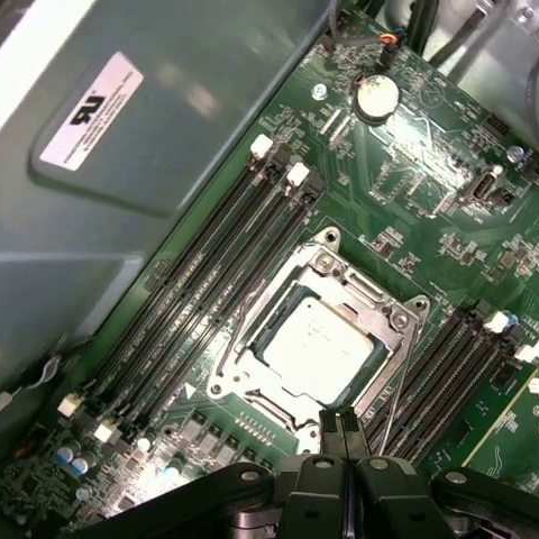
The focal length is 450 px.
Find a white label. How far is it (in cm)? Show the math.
Position in the image: (91, 117)
Edge pixels: (56, 166), (130, 63)
Apparent span = √((130 - 56)² + (166 - 63)²) = 127 px
Actual span ≈ 3.0 cm
Distance from the camera = focal length × actual span / apparent span = 450 × 3.0 / 127 = 10.6 cm
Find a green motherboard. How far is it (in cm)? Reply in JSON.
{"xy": [446, 212], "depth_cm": 21.9}
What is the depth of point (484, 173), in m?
0.205
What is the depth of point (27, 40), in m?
0.066
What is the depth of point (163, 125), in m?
0.140
